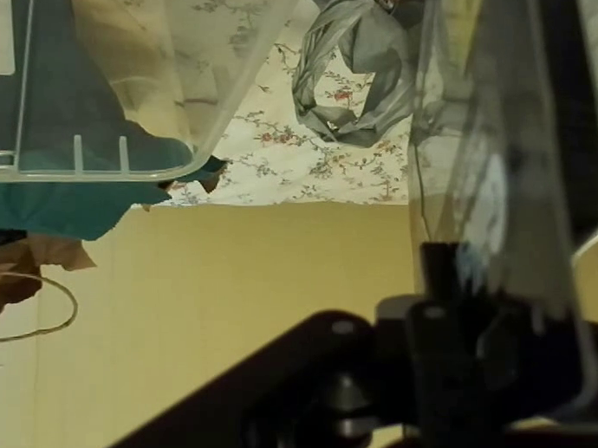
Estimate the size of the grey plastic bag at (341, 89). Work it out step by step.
Real span ≈ 11.5 cm
Edge pixels: (308, 127), (399, 23)
Span in the image = √((399 − 308)² + (127 − 23)²) = 138 px
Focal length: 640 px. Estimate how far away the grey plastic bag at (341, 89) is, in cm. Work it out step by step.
Depth = focal length × real span ÷ span in the image = 640 × 11.5 ÷ 138 = 53.3 cm
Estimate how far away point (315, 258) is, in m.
1.266
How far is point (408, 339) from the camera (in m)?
0.117
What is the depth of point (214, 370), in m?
1.148
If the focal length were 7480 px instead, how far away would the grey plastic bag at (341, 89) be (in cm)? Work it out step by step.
Depth = focal length × real span ÷ span in the image = 7480 × 11.5 ÷ 138 = 623.3 cm
